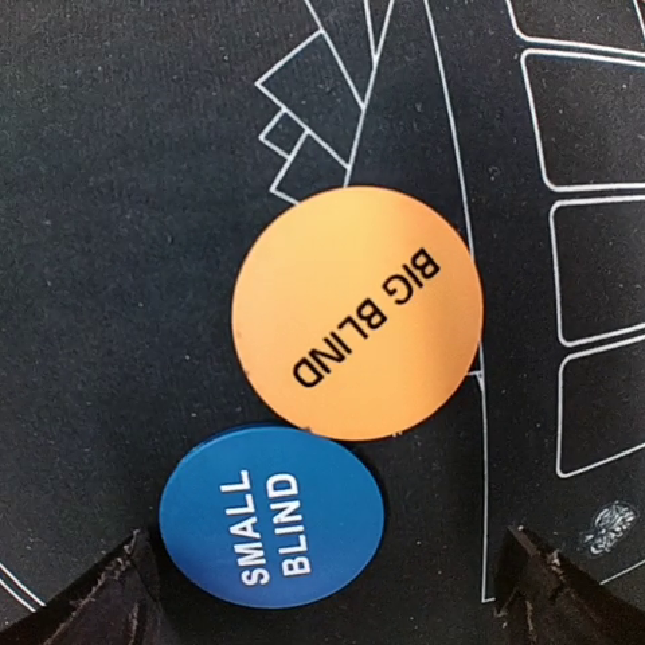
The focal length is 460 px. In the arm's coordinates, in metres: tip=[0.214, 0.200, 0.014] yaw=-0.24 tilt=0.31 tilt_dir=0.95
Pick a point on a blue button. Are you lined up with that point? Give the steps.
Blue button: at (270, 509)
Spot straight below the gripper: (329, 558)
Gap right in the picture ≈ -0.013 m
Gap up in the picture ≈ 0.015 m
Picture right, in the arm's axes = (cos(yaw), sin(yaw)) = (cos(-0.24), sin(-0.24)) = (0.971, -0.238)
Picture up, in the arm's axes = (-sin(yaw), cos(yaw)) = (0.238, 0.971)
Move = gap right · picture right + gap up · picture up = -0.013 · (0.971, -0.238) + 0.015 · (0.238, 0.971) = (-0.009, 0.018) m
Goal = tip + move = (0.214, 0.200) + (-0.009, 0.018) = (0.205, 0.218) m
Length of the move = √((-0.009)² + 0.018²) = 0.02012 m
Lined up (within 0.02 m)? 0.02012 ≥ 0.02, so no
